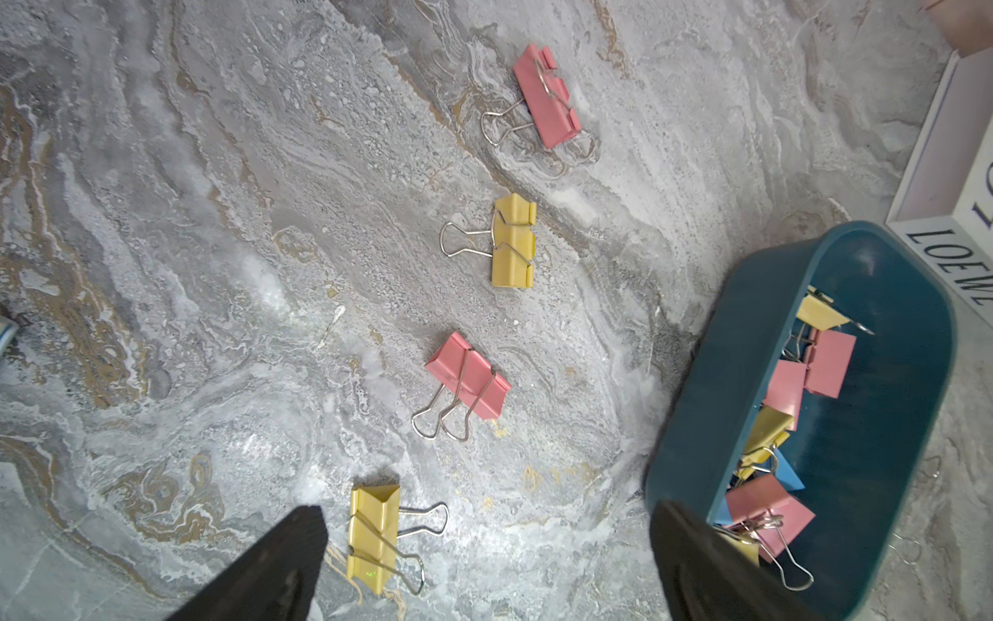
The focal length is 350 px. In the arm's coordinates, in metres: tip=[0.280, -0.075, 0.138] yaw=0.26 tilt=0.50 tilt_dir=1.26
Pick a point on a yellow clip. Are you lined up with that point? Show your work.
Yellow clip: pixel (374, 501)
Spot straight below the gripper: (430, 393)
Offset right in the picture: about -0.034 m
Offset up in the picture: about -0.051 m
Picture right, in the arm's axes = (cos(yaw), sin(yaw)) = (cos(0.26), sin(0.26)) = (0.966, 0.257)
Picture up, in the arm's axes = (-sin(yaw), cos(yaw)) = (-0.257, 0.966)
Move = offset right * picture right + offset up * picture up = -0.034 * (0.966, 0.257) + (-0.051) * (-0.257, 0.966) = (-0.020, -0.058) m
Goal = tip + move = (0.280, -0.075) + (-0.020, -0.058) = (0.260, -0.133) m
Distance to move = sqrt((-0.020)^2 + (-0.058)^2) = 0.061 m
Lined up (within 0.02 m)? 0.061 >= 0.02, so no
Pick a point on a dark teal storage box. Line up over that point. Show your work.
Dark teal storage box: pixel (853, 449)
Spot straight below the gripper: (430, 393)
Offset right in the picture: about 0.319 m
Offset up in the picture: about -0.055 m
Picture right, in the arm's axes = (cos(yaw), sin(yaw)) = (cos(0.26), sin(0.26)) = (0.966, 0.257)
Picture up, in the arm's axes = (-sin(yaw), cos(yaw)) = (-0.257, 0.966)
Move = offset right * picture right + offset up * picture up = 0.319 * (0.966, 0.257) + (-0.055) * (-0.257, 0.966) = (0.322, 0.029) m
Goal = tip + move = (0.280, -0.075) + (0.322, 0.029) = (0.602, -0.046) m
Distance to move = sqrt(0.322^2 + 0.029^2) = 0.323 m
Lined up before moving (within 0.02 m)? 0.323 >= 0.02, so no
